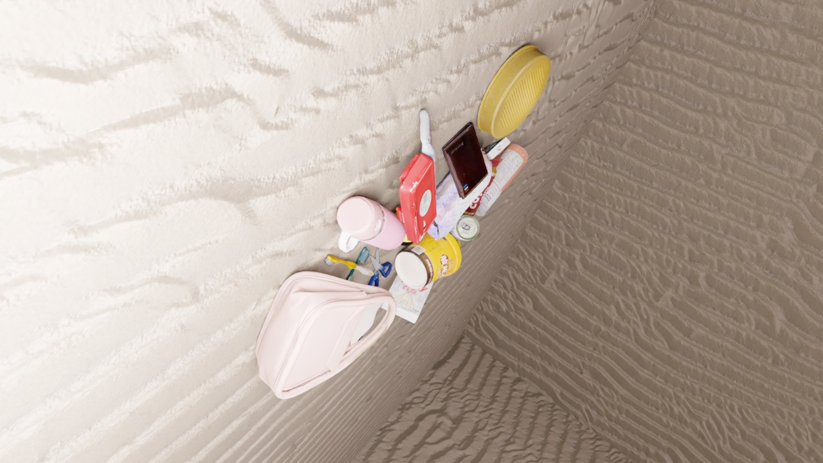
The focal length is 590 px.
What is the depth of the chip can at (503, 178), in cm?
156.2
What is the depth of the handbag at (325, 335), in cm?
93.4
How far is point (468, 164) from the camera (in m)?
1.16
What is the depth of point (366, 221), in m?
0.91
